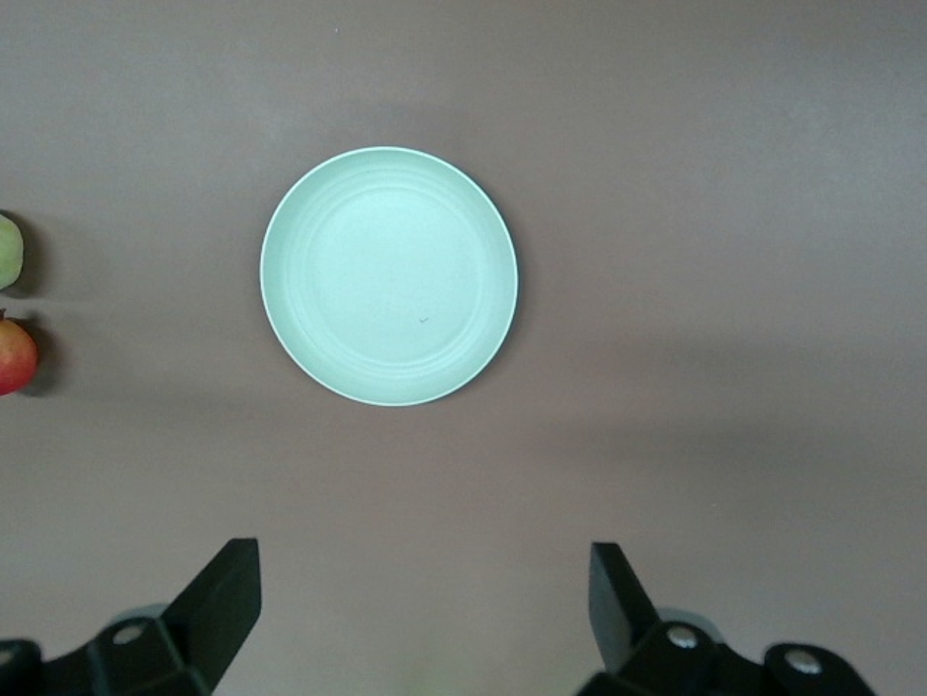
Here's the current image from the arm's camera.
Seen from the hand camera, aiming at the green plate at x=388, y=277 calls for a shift up.
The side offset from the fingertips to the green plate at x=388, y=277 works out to 57 mm left.
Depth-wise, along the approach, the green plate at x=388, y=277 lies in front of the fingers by 357 mm.
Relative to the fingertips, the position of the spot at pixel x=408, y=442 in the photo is higher.
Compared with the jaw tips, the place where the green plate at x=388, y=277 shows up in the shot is higher.
